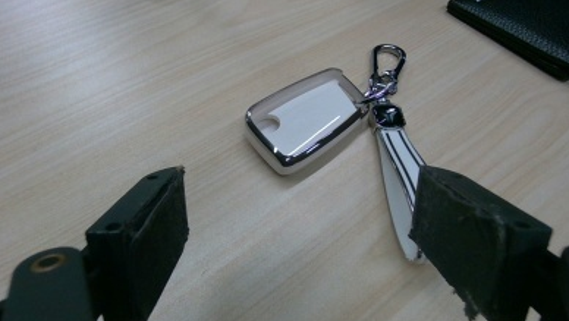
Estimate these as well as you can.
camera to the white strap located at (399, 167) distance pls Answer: 15.0 cm
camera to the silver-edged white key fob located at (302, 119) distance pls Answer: 16.8 cm
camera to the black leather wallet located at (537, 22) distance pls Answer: 22.9 cm
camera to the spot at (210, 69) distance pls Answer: 20.4 cm
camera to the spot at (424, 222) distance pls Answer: 9.3 cm
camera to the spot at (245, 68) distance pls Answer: 20.6 cm
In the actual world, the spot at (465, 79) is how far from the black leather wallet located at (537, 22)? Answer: 7.9 cm
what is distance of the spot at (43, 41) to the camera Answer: 21.4 cm
